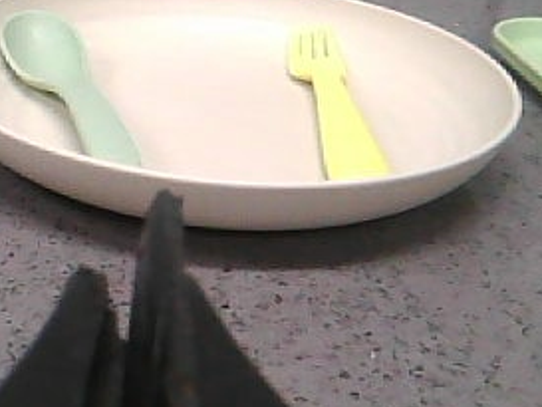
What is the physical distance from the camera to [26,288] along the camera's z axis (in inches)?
11.02

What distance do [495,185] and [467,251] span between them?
57 mm

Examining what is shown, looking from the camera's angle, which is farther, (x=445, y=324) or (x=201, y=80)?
(x=201, y=80)

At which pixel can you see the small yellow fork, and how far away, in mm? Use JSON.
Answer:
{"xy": [340, 110], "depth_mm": 392}

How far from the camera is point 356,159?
354mm

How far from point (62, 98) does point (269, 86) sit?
0.348 ft

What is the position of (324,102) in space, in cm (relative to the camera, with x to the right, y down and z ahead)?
(2.2, -4.2, 40.3)

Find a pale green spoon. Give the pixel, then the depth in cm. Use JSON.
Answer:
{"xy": [72, 82], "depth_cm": 38.2}

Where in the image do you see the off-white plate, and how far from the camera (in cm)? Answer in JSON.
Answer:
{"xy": [201, 86], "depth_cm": 43.2}

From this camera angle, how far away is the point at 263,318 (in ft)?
0.926

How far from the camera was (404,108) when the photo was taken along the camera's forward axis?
0.421 metres

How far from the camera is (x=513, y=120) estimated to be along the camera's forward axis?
0.350 m

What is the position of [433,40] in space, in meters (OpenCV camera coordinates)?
(0.072, -0.072, 0.441)

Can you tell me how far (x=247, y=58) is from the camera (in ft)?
1.514

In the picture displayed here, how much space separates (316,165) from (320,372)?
0.402ft

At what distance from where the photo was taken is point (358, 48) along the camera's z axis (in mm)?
460

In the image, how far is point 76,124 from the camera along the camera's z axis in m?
0.345

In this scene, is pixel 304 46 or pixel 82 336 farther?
pixel 304 46

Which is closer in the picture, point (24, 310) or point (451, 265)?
point (24, 310)
